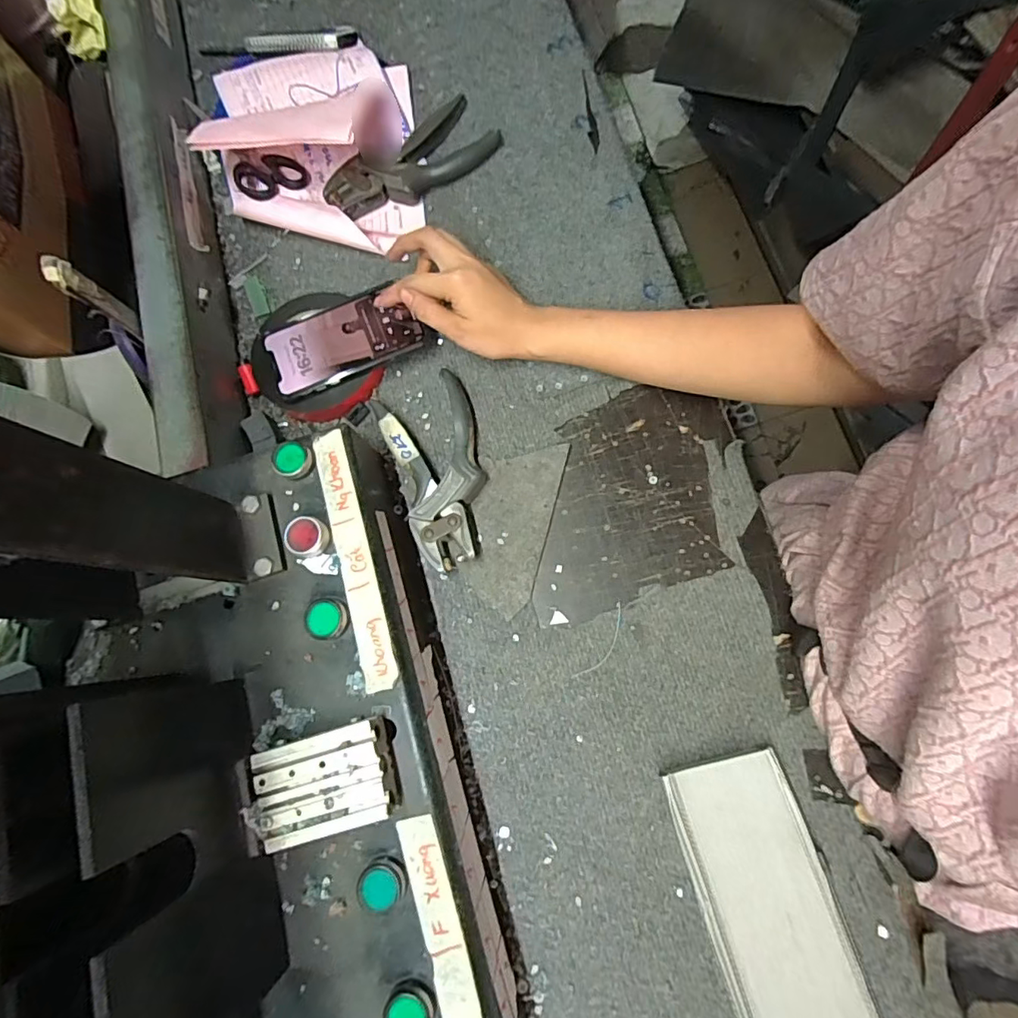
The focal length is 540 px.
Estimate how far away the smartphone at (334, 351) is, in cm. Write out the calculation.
Opposite edges: (277, 389), (425, 327)
Actual size parallel to the image plane ≈ 14.3 cm
Apparent size = √((425 − 277)² + (389 − 327)²) = 160 px
Distance from the camera = focal length × actual size ÷ apparent size = 540 × 14.3 ÷ 160 = 48.3 cm
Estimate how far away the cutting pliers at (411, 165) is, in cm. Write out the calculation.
Opposite edges: (348, 218), (498, 130)
Actual size parallel to the image plane ≈ 17.0 cm
Apparent size = √((498 − 348)² + (218 − 130)²) = 174 px
Distance from the camera = focal length × actual size ÷ apparent size = 540 × 17.0 ÷ 174 = 52.8 cm
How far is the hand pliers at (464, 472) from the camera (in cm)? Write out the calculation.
Opposite edges: (381, 402), (440, 574)
Actual size parallel to the image plane ≈ 15.6 cm
Apparent size = √((440 − 381)² + (574 − 402)²) = 182 px
Distance from the camera = focal length × actual size ÷ apparent size = 540 × 15.6 ÷ 182 = 46.3 cm
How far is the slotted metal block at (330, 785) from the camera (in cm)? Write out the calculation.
Opposite edges: (242, 812), (393, 763)
Actual size parallel to the image plane ≈ 10.2 cm
Apparent size = √((393 − 242)² + (812 − 763)²) = 159 px
Distance from the camera = focal length × actual size ÷ apparent size = 540 × 10.2 ÷ 159 = 34.6 cm
